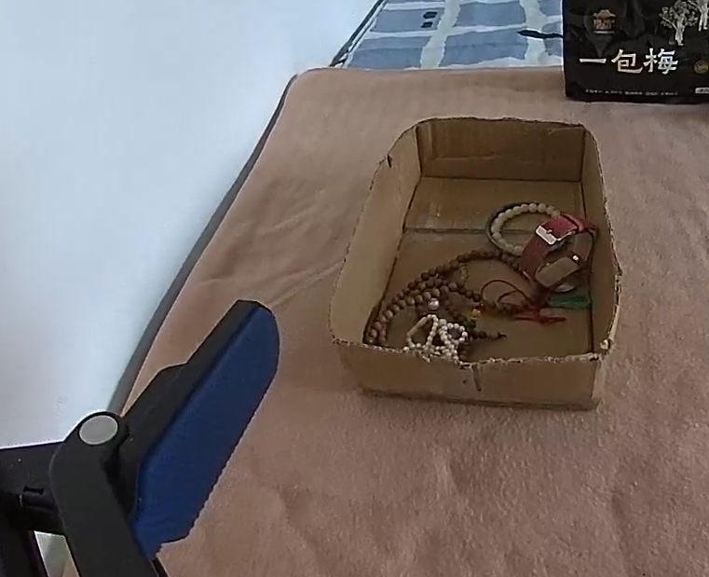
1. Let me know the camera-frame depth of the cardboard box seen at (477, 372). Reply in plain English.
Measured from the camera, the cardboard box seen at (477, 372) is 32.1 cm away.
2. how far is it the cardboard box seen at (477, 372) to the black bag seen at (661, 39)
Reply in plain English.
The straight-line distance between the cardboard box seen at (477, 372) and the black bag seen at (661, 39) is 44.6 cm.
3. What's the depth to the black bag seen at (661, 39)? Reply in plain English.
In camera coordinates, the black bag seen at (661, 39) has a depth of 51.1 cm.
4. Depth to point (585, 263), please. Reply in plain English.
Measured from the camera, point (585, 263) is 40.6 cm away.
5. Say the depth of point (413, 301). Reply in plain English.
The estimated depth of point (413, 301) from the camera is 42.1 cm.
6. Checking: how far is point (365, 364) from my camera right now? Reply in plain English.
Point (365, 364) appears at a camera distance of 34.7 cm.
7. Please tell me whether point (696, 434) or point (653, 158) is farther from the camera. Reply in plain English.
Given point (696, 434) and point (653, 158), the farther one from the lens is point (653, 158).
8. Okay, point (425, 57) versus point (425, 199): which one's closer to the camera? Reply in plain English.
In this photo, of point (425, 57) and point (425, 199), the one closer to the camera is point (425, 199).
